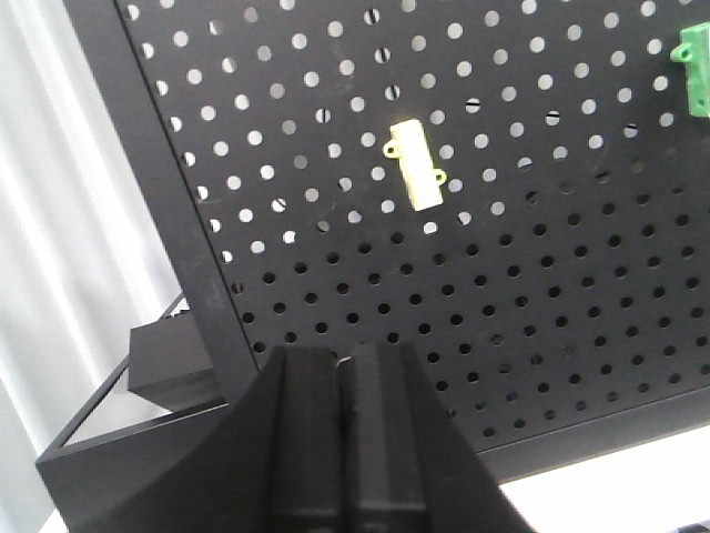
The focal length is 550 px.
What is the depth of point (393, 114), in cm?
23.8
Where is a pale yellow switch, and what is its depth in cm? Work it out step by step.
Position in the image: (415, 166)
Endpoints: (396, 125), (434, 205)
Span in pixels = sqrt((434 - 396)^2 + (205 - 125)^2) = 89 px
Real span ≈ 3.8 cm
Depth = focal length * real span / span in pixels = 550 * 3.8 / 89 = 23.5 cm
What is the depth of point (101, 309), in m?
1.02
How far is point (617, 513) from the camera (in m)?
0.26
